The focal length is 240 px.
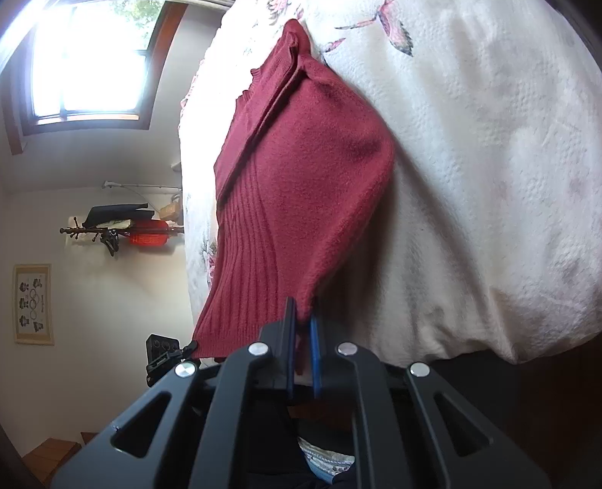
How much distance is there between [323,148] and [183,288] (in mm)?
2773

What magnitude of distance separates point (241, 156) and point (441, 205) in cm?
39.6

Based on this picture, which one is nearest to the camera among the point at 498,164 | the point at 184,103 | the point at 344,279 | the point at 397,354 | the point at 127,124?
the point at 498,164

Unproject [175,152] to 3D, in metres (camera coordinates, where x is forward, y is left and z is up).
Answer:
(2.332, 1.492, 1.095)

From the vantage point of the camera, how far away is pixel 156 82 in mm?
1420

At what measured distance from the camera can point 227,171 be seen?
517 millimetres

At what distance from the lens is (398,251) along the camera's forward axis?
19.7cm

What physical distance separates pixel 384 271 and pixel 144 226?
8.642 ft

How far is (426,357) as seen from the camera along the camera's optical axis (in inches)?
6.80

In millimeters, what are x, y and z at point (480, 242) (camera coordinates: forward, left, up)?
(136, -132, 2)

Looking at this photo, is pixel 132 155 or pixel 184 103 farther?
pixel 132 155

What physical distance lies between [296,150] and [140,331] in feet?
8.93

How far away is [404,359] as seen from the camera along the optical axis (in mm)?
189

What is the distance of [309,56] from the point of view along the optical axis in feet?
0.88

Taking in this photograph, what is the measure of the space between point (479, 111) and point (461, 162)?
0.05 metres

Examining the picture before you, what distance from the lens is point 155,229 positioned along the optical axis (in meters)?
2.23

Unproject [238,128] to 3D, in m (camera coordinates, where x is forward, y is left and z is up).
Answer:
(0.484, 0.145, 0.269)

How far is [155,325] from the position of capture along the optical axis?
2.17 meters

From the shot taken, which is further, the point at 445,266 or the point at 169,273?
the point at 169,273

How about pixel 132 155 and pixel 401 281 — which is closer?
pixel 401 281

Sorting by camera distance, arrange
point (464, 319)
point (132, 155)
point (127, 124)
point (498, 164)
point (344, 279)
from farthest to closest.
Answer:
1. point (132, 155)
2. point (127, 124)
3. point (344, 279)
4. point (464, 319)
5. point (498, 164)

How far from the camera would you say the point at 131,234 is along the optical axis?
2073mm

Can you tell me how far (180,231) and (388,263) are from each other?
2699 millimetres
